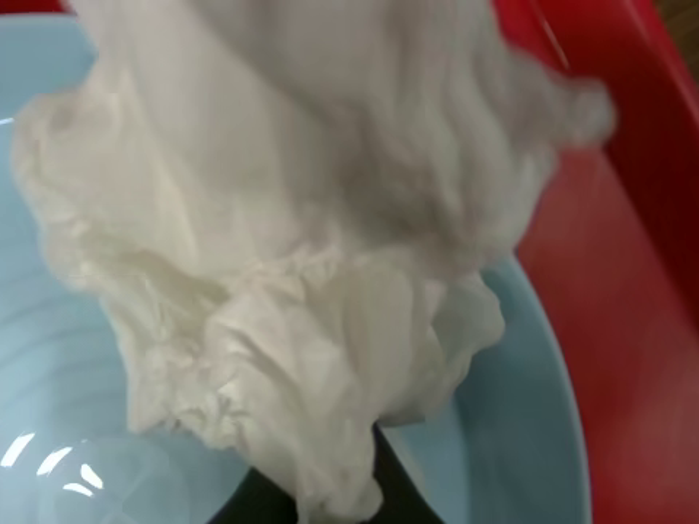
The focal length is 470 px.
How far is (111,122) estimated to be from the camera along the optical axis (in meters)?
0.084

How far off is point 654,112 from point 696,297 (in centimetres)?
4.9

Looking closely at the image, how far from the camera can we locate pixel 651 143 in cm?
11.7

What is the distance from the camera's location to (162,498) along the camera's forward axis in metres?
0.098

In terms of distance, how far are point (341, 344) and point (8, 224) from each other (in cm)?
7.3

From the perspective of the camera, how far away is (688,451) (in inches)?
4.85

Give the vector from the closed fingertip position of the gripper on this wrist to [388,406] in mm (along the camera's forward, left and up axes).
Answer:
(-12, -11, 9)

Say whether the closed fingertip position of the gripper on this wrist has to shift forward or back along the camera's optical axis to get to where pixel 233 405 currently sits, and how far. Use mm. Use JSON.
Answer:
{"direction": "back", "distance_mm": 21}

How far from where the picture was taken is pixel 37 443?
3.70 inches

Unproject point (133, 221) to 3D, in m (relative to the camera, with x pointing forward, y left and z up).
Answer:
(0.087, 0.040, 0.007)

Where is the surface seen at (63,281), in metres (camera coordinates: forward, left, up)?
(0.093, 0.058, -0.004)

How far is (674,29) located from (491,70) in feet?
0.238

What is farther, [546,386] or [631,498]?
[631,498]

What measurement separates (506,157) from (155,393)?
0.272 feet

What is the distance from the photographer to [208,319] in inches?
3.18

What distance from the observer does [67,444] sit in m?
0.095

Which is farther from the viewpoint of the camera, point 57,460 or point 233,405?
point 57,460

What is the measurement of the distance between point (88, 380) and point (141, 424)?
1.6 cm

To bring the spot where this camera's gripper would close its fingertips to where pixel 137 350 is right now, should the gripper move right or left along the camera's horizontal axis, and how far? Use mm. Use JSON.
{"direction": "left", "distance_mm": 36}

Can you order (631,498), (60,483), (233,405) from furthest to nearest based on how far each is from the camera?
1. (631,498)
2. (60,483)
3. (233,405)

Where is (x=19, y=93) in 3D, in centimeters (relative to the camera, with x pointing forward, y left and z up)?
(8.9, 6.4, 3.3)

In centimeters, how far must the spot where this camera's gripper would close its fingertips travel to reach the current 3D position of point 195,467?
3.0

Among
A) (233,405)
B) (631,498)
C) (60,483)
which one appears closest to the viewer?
(233,405)

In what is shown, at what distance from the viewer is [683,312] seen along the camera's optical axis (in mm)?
125

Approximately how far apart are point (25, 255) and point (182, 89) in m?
0.049

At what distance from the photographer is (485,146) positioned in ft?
0.316
